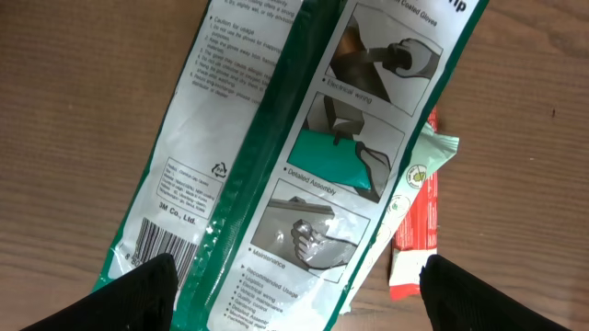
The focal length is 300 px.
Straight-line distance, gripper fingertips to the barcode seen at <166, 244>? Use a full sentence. The straight-line distance between the gripper tips and the barcode seen at <166, 244> is 4 inches.
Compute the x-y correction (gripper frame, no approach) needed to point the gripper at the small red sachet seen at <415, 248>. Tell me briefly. Shift 3 inches right and 2 inches down.
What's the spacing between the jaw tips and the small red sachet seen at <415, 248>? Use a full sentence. The Euclidean distance from the gripper fingertips to the small red sachet seen at <415, 248> is 5 inches.
